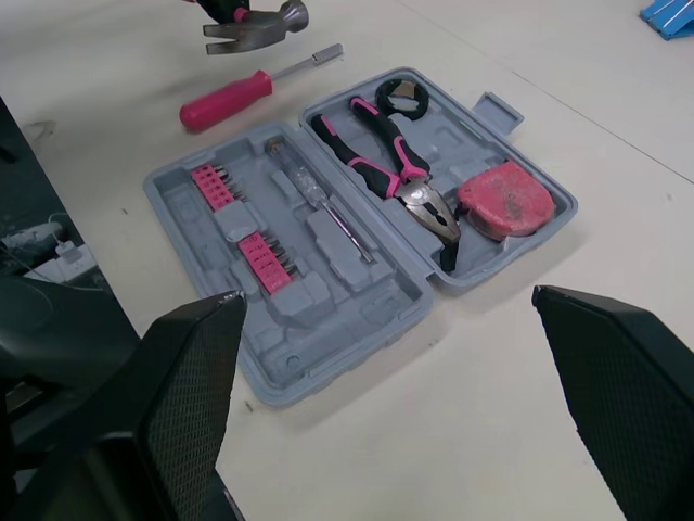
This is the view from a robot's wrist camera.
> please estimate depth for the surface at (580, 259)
305 mm
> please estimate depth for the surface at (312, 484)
228 mm
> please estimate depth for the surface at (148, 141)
374 mm
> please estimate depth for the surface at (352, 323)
267 mm
